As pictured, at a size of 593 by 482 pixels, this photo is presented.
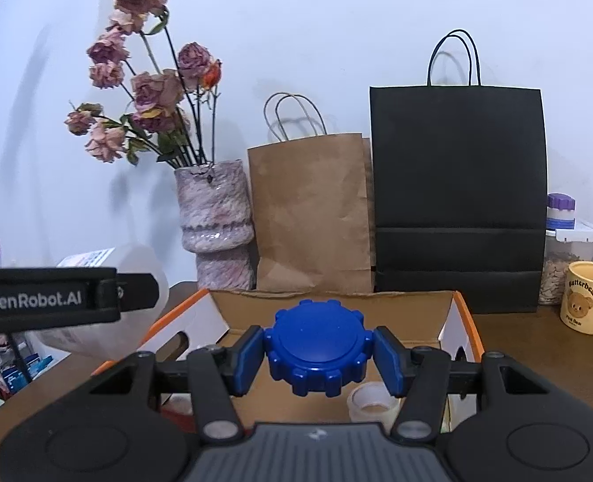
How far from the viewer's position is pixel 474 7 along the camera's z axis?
0.398m

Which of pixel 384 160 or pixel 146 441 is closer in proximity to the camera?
pixel 146 441

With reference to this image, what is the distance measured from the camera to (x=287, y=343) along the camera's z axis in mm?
126

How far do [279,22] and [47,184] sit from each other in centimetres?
89.8

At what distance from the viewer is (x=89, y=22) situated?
0.659 metres

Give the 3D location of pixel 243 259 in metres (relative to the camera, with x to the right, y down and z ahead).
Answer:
(-0.095, 0.032, 0.582)

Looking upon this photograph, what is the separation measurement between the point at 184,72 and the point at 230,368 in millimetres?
435

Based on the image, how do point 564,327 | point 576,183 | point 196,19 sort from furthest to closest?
point 196,19, point 576,183, point 564,327

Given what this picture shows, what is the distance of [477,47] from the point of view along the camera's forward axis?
42.1cm

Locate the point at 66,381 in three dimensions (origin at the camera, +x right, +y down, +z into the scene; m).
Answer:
(-0.317, 0.184, 0.335)

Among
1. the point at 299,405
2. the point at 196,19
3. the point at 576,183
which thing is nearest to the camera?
the point at 299,405

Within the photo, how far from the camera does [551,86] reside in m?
0.390

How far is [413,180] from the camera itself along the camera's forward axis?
0.420 m

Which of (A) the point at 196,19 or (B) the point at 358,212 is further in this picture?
(A) the point at 196,19

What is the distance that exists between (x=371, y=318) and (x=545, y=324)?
25.6 cm

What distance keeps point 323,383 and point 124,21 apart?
0.569 m

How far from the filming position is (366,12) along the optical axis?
46.5 cm

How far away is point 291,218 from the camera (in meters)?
0.541

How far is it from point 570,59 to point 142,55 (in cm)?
89.2

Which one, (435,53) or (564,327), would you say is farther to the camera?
(435,53)

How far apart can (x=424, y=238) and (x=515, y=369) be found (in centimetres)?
38.0

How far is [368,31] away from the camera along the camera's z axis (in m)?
0.474

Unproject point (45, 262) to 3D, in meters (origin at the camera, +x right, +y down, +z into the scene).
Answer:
(-0.952, 0.069, 0.970)
